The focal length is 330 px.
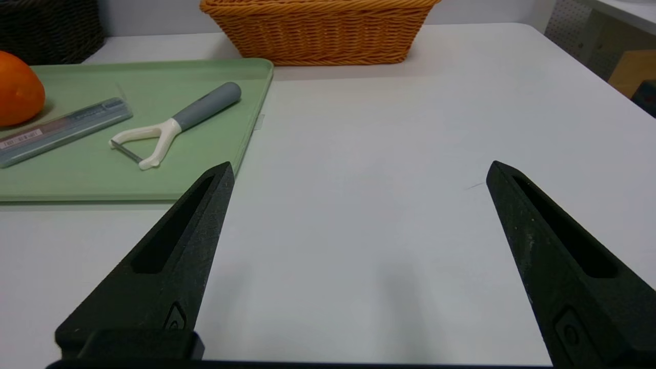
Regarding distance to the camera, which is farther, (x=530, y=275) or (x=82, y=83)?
(x=82, y=83)

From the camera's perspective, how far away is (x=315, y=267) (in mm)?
218

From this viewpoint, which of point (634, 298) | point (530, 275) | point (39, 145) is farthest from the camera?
point (39, 145)

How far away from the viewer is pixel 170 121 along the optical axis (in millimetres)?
331

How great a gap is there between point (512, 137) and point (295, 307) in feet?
0.839

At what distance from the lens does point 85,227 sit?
0.830ft

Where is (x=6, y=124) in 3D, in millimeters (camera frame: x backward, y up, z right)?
(-357, 67, -351)

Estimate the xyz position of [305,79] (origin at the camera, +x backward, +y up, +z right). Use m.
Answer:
(-0.429, 0.138, -0.033)

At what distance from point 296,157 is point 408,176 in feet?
0.335

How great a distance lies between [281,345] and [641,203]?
0.279 meters

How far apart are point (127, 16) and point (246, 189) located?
1.683 ft

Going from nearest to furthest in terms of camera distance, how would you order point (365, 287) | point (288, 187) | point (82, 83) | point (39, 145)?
point (365, 287), point (288, 187), point (39, 145), point (82, 83)

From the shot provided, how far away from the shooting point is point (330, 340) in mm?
183

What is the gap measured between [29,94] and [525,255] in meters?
0.478

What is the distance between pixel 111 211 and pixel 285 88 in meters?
0.236

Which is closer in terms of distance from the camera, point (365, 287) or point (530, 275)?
point (530, 275)

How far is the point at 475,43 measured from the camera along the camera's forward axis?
1.629 ft

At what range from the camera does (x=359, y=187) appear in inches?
10.77

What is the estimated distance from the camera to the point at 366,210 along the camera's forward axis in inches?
9.98

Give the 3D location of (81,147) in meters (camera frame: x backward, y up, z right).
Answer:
(-0.331, 0.039, -0.250)

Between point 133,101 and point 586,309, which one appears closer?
point 586,309

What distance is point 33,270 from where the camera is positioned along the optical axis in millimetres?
226

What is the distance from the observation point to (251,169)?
297mm
